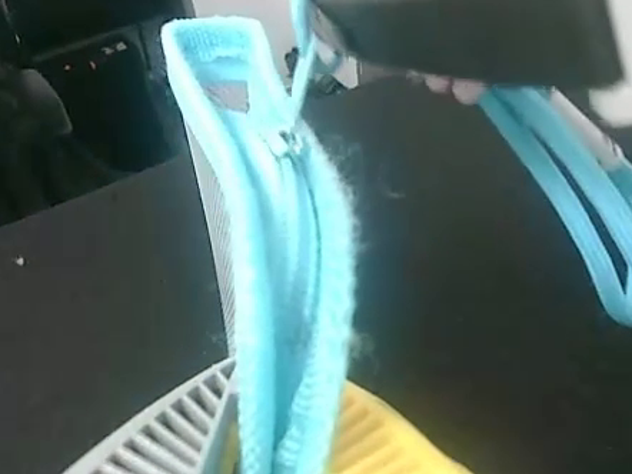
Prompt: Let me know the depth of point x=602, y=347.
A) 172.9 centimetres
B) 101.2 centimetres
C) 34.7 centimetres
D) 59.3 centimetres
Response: C

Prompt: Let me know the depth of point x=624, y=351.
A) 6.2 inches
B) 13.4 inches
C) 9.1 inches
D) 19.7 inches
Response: B

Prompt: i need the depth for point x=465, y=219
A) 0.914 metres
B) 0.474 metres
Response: B

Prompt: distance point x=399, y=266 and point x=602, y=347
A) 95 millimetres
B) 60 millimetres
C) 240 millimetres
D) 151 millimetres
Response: D

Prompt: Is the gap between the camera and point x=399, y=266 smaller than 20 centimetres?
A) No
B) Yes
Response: A

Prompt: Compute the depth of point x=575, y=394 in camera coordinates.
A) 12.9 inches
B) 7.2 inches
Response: A

